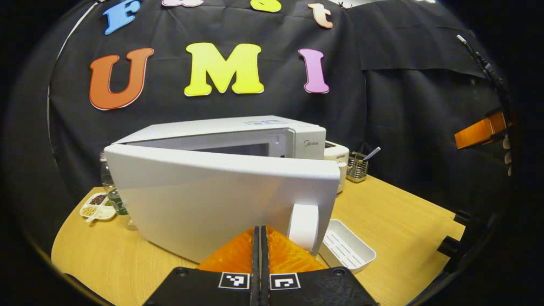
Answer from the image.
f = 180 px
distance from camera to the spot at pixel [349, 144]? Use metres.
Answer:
about 0.985 m
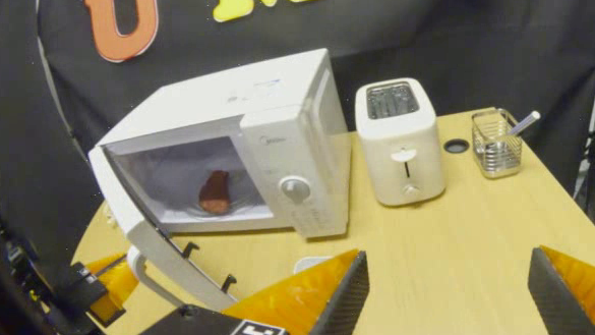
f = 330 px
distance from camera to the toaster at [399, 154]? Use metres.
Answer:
about 0.461 m
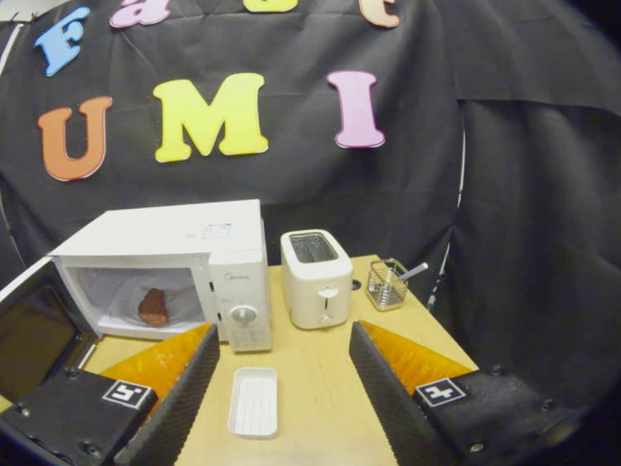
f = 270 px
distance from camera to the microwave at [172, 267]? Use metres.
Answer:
about 0.363 m
